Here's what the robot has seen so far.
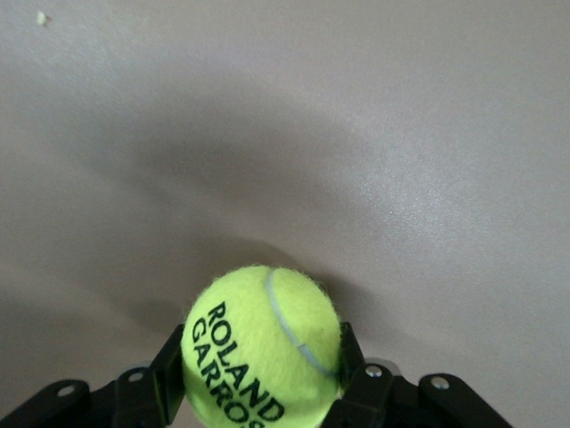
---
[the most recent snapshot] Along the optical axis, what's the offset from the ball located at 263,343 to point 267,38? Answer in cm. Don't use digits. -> four centimetres
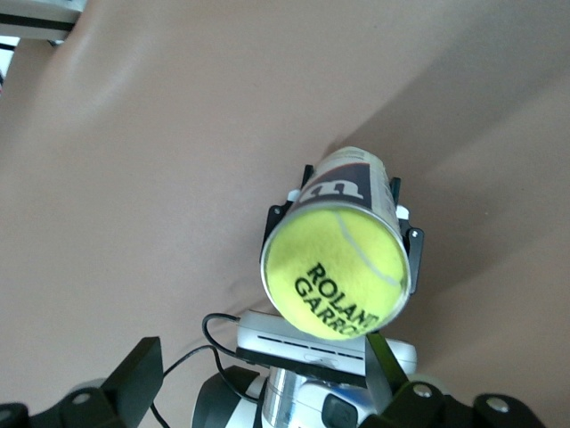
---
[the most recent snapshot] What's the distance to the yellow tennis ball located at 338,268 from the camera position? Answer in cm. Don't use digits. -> fourteen centimetres
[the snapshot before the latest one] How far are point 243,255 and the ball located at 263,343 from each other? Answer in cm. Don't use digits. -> seven centimetres
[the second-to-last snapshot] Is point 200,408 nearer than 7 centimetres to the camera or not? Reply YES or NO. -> NO
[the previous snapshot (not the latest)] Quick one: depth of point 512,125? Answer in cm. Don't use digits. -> sixteen centimetres
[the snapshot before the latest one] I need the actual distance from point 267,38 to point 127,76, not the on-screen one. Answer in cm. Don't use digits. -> seven centimetres
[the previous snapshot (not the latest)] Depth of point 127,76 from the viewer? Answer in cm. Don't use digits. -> sixteen centimetres
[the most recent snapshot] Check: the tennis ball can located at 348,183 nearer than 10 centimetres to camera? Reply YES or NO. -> NO
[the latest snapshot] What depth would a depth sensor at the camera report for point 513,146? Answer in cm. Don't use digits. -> thirty-two centimetres
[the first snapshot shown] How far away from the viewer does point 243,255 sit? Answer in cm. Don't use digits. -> seventeen centimetres
